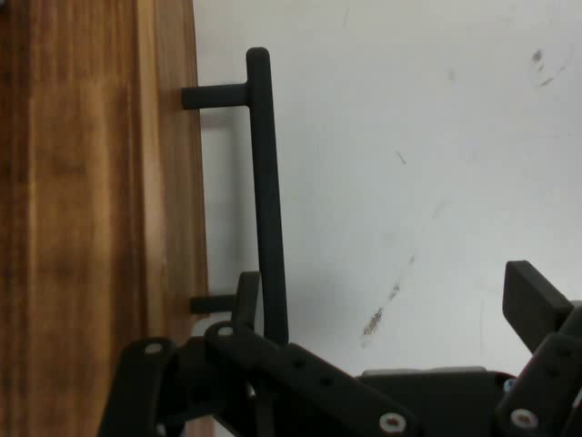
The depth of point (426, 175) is 34.2 cm.
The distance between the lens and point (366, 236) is 33.8 cm.
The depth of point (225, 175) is 34.1 cm.
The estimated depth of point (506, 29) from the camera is 35.2 cm.
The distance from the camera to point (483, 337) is 32.9 cm.
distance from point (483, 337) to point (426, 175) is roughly 10.3 cm
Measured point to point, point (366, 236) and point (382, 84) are 9.7 cm apart.
